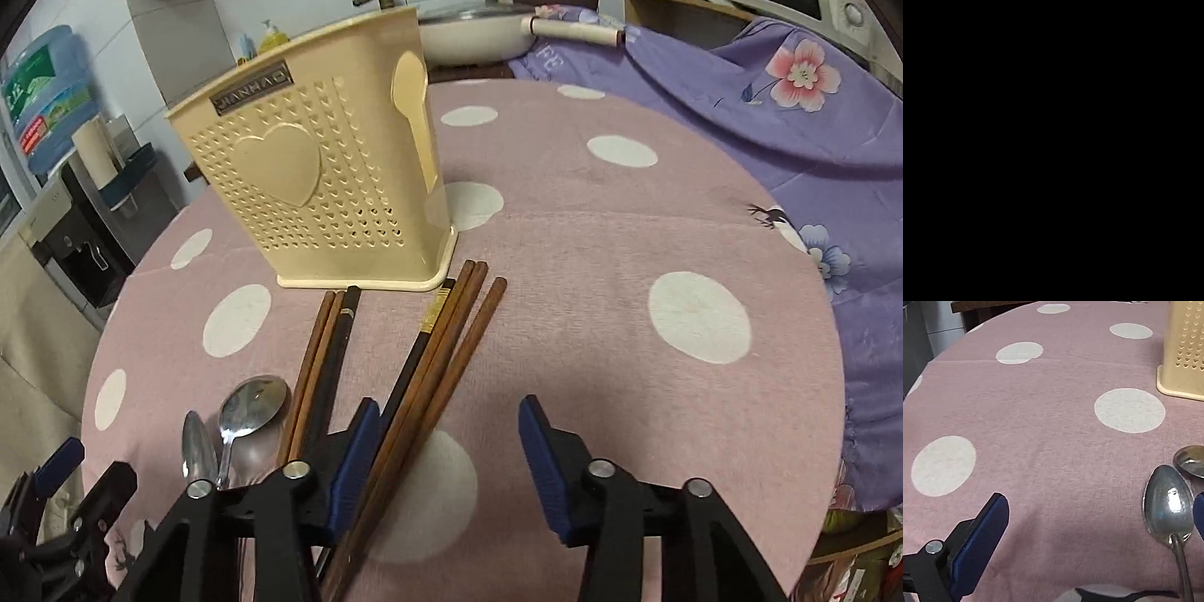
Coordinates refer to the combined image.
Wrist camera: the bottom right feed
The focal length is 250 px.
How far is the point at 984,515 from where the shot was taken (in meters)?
0.099

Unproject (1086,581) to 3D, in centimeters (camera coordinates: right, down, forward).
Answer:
(1.7, 8.1, 14.0)

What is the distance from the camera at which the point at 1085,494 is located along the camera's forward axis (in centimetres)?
18.2

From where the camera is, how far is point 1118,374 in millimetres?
277

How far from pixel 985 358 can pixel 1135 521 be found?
0.298 metres

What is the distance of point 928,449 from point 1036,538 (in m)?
0.144

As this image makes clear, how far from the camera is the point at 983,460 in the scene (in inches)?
8.45

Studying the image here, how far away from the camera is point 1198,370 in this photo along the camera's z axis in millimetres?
211

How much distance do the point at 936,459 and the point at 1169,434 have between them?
218mm

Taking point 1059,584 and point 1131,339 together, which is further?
point 1131,339

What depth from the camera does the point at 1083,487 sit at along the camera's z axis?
0.186 meters

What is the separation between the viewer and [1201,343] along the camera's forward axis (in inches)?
7.43

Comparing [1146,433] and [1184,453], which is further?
[1146,433]

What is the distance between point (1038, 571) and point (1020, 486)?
2.70 inches

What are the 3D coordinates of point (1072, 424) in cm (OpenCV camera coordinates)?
(1.7, -2.5, 23.1)

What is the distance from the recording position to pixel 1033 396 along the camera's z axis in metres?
0.266

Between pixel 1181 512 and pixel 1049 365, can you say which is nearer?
pixel 1181 512

